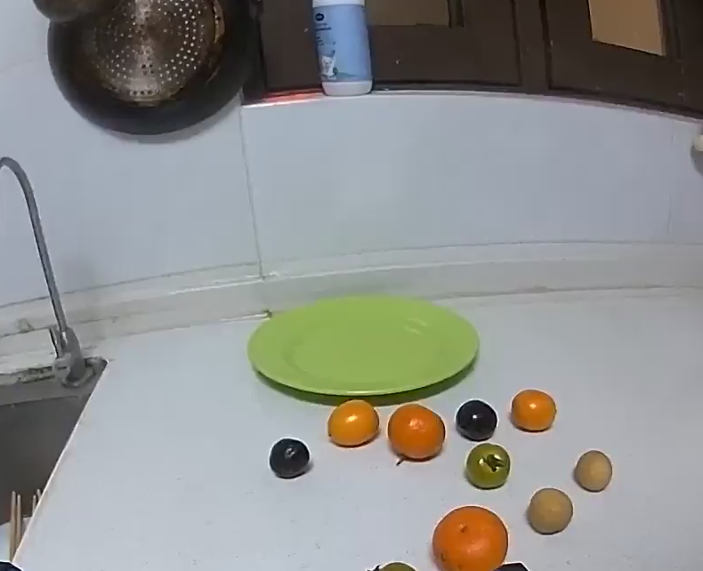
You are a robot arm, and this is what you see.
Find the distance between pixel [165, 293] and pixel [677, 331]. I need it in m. about 0.608 meters
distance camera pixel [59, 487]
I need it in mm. about 337 millimeters
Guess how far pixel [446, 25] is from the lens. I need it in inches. about 25.6 inches
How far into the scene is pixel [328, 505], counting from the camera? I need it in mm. about 320 millimeters
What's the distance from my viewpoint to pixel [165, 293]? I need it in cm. about 61.2 centimeters
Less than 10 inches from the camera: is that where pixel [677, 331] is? no
